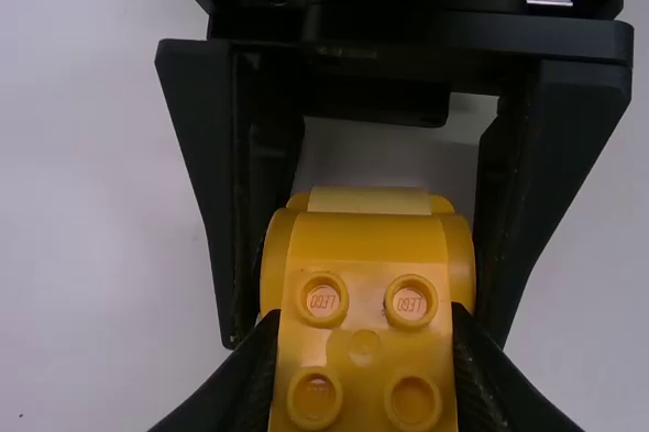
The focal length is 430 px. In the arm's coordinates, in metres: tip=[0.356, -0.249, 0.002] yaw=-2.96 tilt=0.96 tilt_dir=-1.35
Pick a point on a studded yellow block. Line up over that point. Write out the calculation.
Studded yellow block: at (365, 265)
Going straight down, the gripper lands at: (363, 331)
Gap right in the image ≈ 0.002 m
Gap up in the image ≈ 0.010 m
Image right, in the arm's axes = (cos(yaw), sin(yaw)) = (cos(-2.96), sin(-2.96)) = (-0.984, -0.181)
Image up, in the arm's axes = (-sin(yaw), cos(yaw)) = (0.181, -0.984)
Move = gap right * image right + gap up * image up = 0.002 * (-0.984, -0.181) + 0.010 * (0.181, -0.984) = (0.000, -0.010) m
New position = tip + move = (0.356, -0.249) + (0.000, -0.010) = (0.356, -0.259) m
Distance to move = sqrt(0.000^2 + (-0.010)^2) = 0.010 m
Lined up before the move (within 0.02 m)? 0.010 < 0.02, so yes
